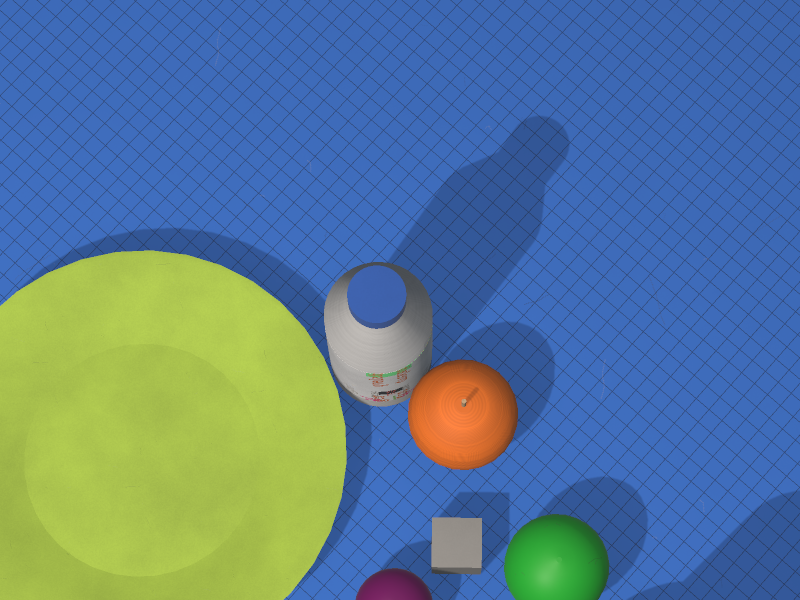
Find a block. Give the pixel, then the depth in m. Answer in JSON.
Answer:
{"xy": [456, 545], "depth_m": 1.416}

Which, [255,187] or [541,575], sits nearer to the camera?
[541,575]

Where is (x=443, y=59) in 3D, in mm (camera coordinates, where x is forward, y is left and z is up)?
(1509, -25, 139)

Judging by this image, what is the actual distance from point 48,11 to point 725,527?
1.601 ft

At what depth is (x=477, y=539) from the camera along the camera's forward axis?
4.649 feet

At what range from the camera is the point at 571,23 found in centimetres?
151.3

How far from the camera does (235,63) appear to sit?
150.9cm

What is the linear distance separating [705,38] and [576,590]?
33.9 centimetres

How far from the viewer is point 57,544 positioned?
1441mm

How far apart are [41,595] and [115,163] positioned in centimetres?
25.2

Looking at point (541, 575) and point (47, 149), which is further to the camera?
point (47, 149)

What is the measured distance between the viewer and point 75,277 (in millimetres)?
1458

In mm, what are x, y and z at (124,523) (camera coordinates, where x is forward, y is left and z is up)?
(1444, 152, -123)

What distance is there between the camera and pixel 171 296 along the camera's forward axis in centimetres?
146.3

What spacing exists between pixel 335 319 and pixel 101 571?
208 millimetres

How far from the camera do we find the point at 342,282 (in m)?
1.36

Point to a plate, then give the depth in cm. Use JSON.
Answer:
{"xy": [161, 435], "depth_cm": 145.5}

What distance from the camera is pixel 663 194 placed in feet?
4.89
